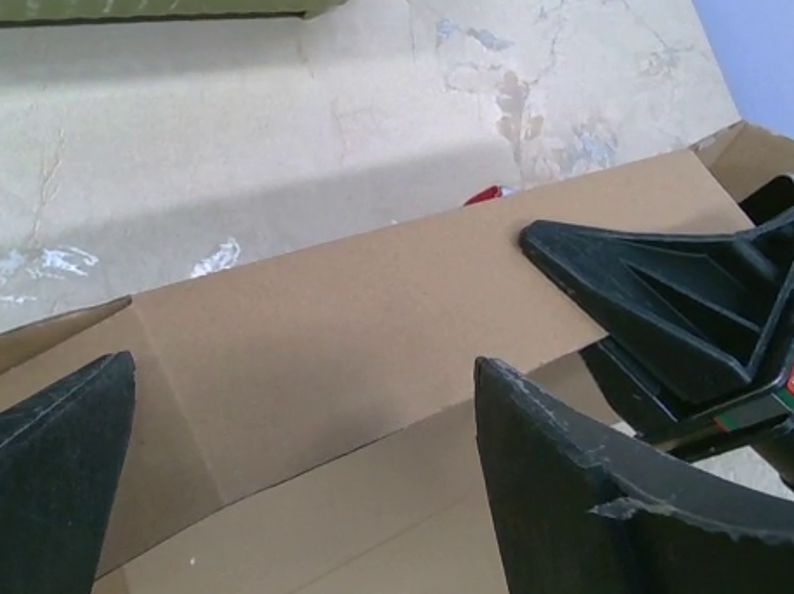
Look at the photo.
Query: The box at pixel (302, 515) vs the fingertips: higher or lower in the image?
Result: Lower
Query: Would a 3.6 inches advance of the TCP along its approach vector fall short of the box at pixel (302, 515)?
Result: No
